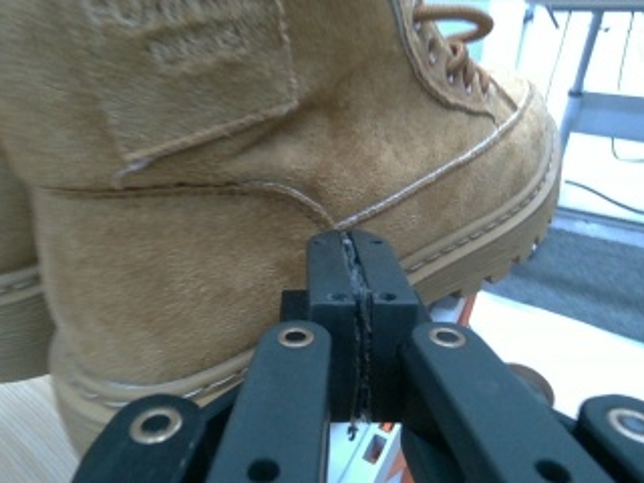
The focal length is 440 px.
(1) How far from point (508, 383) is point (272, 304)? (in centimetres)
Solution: 7.1 centimetres.
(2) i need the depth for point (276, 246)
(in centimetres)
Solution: 12.4 centimetres.
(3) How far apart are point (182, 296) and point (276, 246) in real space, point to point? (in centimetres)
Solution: 2.9 centimetres.
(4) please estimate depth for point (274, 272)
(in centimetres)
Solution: 11.9 centimetres.
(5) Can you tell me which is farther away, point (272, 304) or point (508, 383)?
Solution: Point (272, 304).
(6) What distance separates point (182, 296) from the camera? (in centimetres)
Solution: 11.6 centimetres.
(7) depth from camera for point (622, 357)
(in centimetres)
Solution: 36.3 centimetres.
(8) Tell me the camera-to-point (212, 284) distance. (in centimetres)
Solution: 11.8 centimetres.
